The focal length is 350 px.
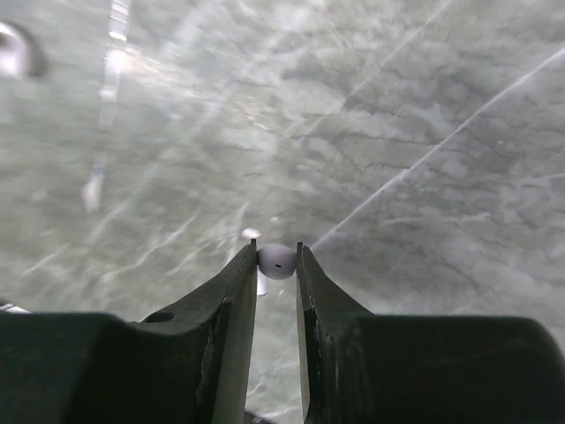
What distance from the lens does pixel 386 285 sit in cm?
17.5

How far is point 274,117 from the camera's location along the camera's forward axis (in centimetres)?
14.9

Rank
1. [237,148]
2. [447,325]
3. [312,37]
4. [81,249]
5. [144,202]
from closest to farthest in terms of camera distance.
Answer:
[447,325] → [312,37] → [237,148] → [144,202] → [81,249]

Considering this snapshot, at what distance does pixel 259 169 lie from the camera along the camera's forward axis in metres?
0.16

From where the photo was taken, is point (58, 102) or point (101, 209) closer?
point (58, 102)

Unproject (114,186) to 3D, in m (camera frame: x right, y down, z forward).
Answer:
(-0.090, -0.012, 0.178)

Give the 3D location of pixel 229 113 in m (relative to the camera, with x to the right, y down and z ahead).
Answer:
(-0.026, -0.042, 0.152)

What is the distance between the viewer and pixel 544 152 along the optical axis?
0.14 meters

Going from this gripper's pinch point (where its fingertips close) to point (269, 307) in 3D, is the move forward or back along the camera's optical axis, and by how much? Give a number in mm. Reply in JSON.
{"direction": "forward", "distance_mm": 45}

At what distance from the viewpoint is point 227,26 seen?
0.449 ft

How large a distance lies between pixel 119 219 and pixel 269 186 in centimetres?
8.8

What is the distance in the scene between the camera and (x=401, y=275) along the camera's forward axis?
17.1 cm

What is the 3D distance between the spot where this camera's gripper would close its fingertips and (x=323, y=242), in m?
0.03

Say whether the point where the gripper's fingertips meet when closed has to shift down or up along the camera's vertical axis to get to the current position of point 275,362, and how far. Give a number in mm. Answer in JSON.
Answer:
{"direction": "down", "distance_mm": 75}

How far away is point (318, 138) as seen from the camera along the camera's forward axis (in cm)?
14.9

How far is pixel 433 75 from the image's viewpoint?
13.1 cm

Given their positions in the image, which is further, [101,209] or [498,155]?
[101,209]

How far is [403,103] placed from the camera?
5.42 inches

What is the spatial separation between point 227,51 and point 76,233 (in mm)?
136

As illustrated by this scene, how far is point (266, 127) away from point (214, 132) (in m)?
0.02

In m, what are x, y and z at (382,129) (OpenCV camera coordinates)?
(0.039, -0.033, 0.143)

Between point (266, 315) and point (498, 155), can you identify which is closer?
point (498, 155)

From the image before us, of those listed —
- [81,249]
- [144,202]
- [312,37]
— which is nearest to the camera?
[312,37]

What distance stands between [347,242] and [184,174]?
0.09m

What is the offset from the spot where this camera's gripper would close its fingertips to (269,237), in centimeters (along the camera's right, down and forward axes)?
(-0.4, -0.5, 2.5)

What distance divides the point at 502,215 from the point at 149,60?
166 mm
